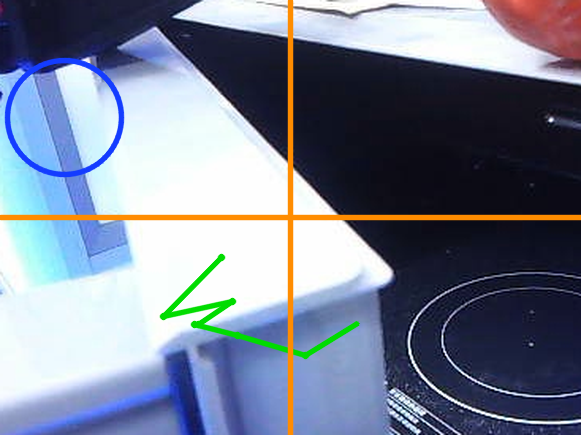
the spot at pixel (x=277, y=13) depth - 319 millimeters
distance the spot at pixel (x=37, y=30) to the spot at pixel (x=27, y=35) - 5 millimeters
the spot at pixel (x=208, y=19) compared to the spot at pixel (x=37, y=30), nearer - the spot at pixel (x=37, y=30)
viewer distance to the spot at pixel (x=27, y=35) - 232 millimeters
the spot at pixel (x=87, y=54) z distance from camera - 250 millimeters
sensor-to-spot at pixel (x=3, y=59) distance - 241 millimeters
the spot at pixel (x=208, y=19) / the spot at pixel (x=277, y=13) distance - 31 millimeters
